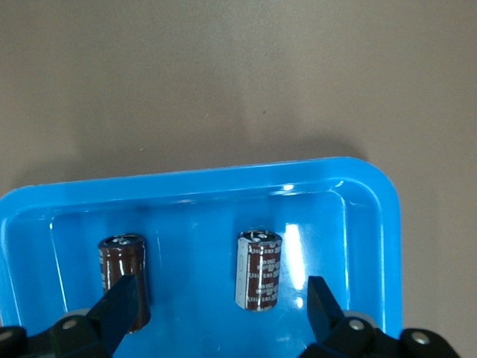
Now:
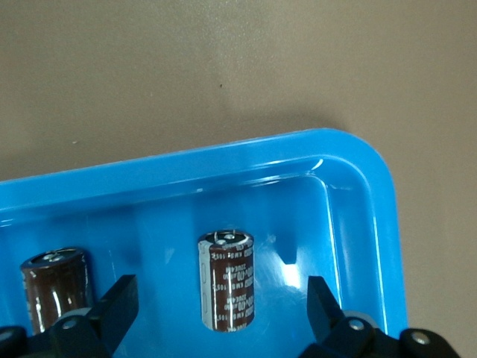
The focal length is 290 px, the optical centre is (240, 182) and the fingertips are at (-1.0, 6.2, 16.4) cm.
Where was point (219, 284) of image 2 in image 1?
[253, 273]
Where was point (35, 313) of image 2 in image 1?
[107, 283]
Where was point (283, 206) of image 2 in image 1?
[307, 214]
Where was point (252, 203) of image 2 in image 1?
[282, 209]
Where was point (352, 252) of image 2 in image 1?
[361, 256]
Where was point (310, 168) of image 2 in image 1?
[332, 186]
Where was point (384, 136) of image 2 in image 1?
[396, 163]
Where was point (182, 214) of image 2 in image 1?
[224, 214]
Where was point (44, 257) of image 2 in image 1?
[113, 240]
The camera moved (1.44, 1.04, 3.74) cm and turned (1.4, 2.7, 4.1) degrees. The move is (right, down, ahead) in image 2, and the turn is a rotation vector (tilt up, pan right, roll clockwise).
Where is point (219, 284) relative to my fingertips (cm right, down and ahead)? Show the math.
Match in image 1: (253, 273)
Lens distortion: small
Without the rotation = (253, 273) rotated by (-1.4, -2.7, -4.1) degrees = (246, 280)
Shift in x = 246 − 219 = 27 px
Pixels from centre = 246 − 240 = 6 px
Depth = (focal length × move right − pixels from centre × move ahead) / shift = (290 × 1.44 − 6 × 3.74) / 27 = (417.6 − 22.44) / 27 = 395.16 / 27 = 14.6 cm
Right of the camera = (x − centre x) × depth / focal length = (219 − 240) × 14.6 / 290 = -1.1 cm
Down from the camera = (y − centre y) × depth / focal length = (284 − 182) × 14.6 / 290 = 5.1 cm
Offset = (right, down, depth) − fingertips = (-1.1, 5.1, 14.6) − (-1.0, 6.2, 16.4) = (-0.1, -1.1, -1.8) cm
Would closing now pinch that exact spot? maybe
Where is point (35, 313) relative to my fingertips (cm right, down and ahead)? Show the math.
Match in image 1: (107, 283)
Lens distortion: small
Without the rotation = (107, 283) rotated by (-1.4, -2.7, -4.1) degrees = (97, 304)
Shift in x = 97 − 35 = 62 px
Pixels from centre = 97 − 240 = -143 px
Depth = (focal length × move right − pixels from centre × move ahead) / shift = (290 × 1.44 − (-143) × 3.74) / 62 = (417.6 − (-534.82)) / 62 = 952.42 / 62 = 15.4 cm
Right of the camera ≈ -11.0 cm
Down from the camera ≈ 7.1 cm
Offset = (right, down, depth) − fingertips = (-11.0, 7.1, 15.4) − (-1.0, 6.2, 16.4) = (-10.0, 0.9, -1.0) cm
Would closing now pinch that exact spot? no
